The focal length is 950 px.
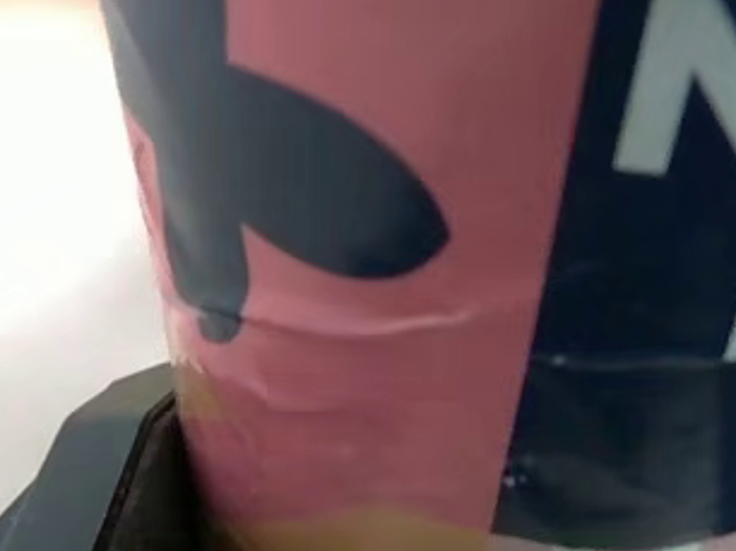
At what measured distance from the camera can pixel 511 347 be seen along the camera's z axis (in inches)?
2.09

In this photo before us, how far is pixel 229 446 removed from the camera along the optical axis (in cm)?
6.5

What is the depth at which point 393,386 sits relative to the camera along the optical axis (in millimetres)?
55

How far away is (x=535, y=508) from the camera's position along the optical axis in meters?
0.057

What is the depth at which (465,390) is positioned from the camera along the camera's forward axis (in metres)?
0.054

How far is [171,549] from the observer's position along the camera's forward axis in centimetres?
7.5

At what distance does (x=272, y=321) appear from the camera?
57mm

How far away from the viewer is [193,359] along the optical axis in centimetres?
6.4

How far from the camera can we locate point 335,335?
0.056m
